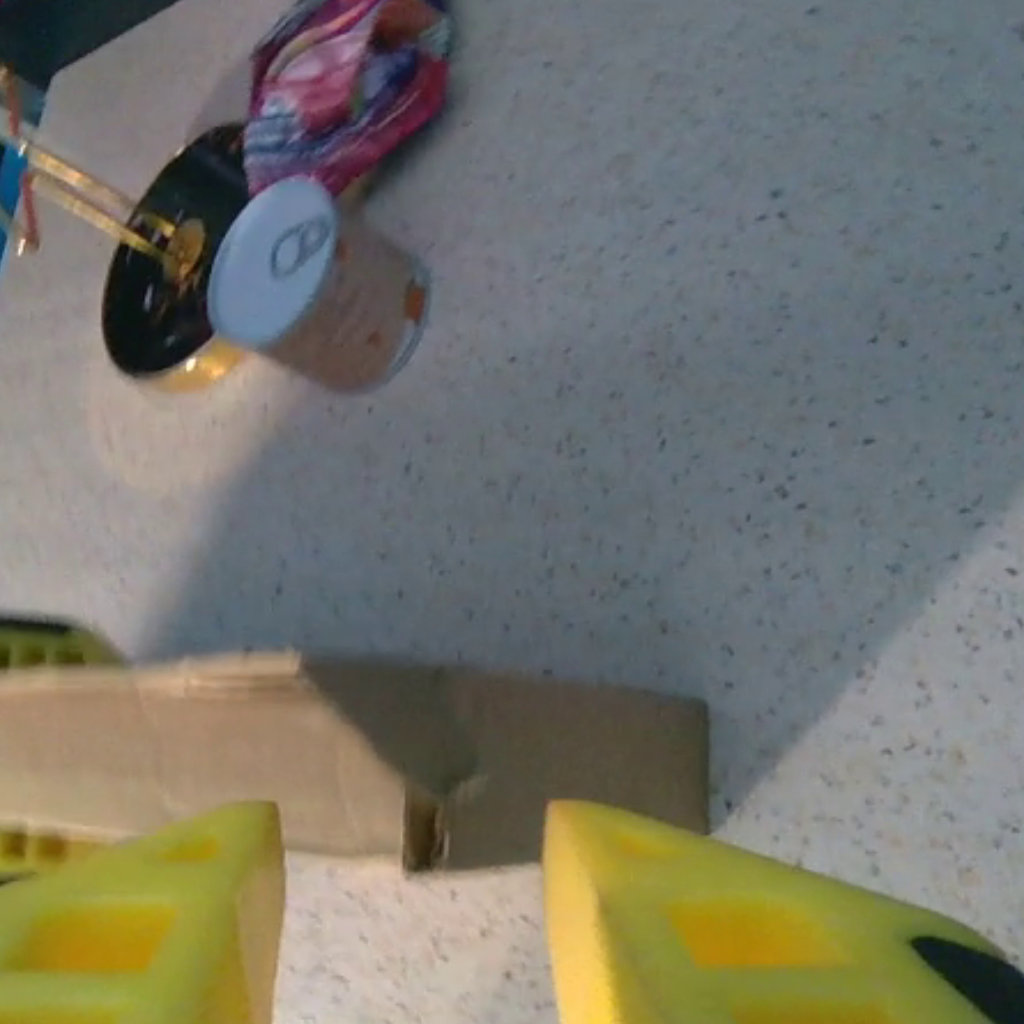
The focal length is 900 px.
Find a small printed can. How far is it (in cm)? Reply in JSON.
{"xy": [311, 291], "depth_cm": 35.2}
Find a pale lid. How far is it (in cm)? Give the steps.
Pixel: (274, 256)
Edges: (227, 339), (320, 185)
Size in the image = √((320 - 227)² + (339 - 185)²) = 180 px
True size ≈ 7.3 cm
Distance = focal length × true size / size in the image = 900 × 7.3 / 180 = 36.5 cm
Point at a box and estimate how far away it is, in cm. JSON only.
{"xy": [433, 767], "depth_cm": 15.0}
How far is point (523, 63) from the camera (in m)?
0.397
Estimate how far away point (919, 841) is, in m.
0.234
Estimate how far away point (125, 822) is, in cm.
22.5
